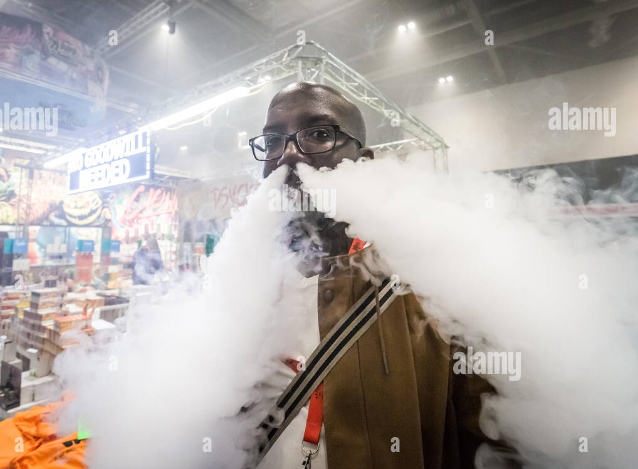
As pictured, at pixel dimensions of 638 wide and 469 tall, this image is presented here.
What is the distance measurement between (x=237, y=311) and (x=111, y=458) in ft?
1.92

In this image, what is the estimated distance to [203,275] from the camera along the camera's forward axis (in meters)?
1.47

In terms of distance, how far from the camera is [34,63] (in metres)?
4.64

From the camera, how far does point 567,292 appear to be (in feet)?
3.36

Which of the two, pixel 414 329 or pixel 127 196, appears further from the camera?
pixel 127 196

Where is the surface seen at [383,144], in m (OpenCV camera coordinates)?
(1.36, -1.95, 6.83)

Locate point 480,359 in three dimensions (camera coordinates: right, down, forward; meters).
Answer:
(0.49, 0.38, 0.99)

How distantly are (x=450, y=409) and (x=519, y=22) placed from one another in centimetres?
700

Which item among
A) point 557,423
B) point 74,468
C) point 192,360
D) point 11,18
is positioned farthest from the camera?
point 11,18

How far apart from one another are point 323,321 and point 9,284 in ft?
36.0

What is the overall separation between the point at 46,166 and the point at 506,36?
51.2 feet

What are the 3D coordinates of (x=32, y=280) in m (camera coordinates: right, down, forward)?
(-8.36, 1.32, 8.68)

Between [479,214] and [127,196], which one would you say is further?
[127,196]

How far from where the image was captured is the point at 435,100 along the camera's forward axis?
7782 millimetres

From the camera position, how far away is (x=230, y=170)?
13140 mm

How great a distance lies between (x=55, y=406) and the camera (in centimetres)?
235

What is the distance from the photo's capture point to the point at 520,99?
6.75 m

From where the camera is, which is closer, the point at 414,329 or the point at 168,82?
the point at 414,329

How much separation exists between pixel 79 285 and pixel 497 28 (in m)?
9.87

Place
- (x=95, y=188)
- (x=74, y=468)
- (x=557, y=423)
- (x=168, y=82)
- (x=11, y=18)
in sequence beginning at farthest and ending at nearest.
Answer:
(x=168, y=82)
(x=95, y=188)
(x=11, y=18)
(x=74, y=468)
(x=557, y=423)

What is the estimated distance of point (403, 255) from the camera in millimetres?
1088

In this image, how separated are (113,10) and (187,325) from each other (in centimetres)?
754

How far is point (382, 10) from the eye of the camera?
5.58m
